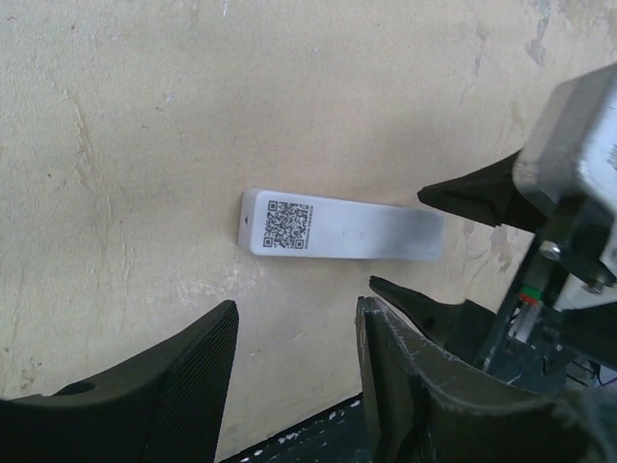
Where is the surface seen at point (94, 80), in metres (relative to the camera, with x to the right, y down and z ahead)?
(-0.097, -0.069, 0.192)

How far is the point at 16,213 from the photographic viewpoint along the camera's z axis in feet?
0.604

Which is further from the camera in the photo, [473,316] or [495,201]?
[495,201]

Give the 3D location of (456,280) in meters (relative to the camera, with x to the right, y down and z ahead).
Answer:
(0.127, 0.042, 0.348)

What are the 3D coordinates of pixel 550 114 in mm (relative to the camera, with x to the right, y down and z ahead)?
(78, -38, 129)

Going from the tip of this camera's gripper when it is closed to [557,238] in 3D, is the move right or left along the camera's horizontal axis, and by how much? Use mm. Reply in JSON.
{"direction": "right", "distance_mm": 75}

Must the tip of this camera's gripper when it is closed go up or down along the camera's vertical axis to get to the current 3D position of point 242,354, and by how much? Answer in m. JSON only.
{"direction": "down", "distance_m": 0.049}

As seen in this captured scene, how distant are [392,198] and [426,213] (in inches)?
1.04

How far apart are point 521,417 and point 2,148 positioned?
0.694 ft

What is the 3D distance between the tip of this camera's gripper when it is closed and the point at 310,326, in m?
0.133

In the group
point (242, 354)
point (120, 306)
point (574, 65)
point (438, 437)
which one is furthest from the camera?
point (574, 65)

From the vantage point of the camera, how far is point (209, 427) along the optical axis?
103 mm

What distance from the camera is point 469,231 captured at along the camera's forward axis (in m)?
0.346

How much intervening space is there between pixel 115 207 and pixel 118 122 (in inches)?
1.59

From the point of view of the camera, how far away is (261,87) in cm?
23.3

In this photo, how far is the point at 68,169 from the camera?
0.192 metres

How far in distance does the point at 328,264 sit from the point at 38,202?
164mm

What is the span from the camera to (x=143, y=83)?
7.95 inches

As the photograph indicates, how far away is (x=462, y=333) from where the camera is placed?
0.540 feet

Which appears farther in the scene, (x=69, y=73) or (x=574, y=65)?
(x=574, y=65)

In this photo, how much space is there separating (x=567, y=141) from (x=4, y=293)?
22.7 centimetres

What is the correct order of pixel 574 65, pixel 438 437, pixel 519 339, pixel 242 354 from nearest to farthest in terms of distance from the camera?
pixel 438 437 → pixel 519 339 → pixel 242 354 → pixel 574 65

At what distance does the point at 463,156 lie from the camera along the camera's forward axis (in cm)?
32.8

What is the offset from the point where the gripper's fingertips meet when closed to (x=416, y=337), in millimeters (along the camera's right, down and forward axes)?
(29, 1, -46)

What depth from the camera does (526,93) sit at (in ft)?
1.179

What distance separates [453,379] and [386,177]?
0.738 feet
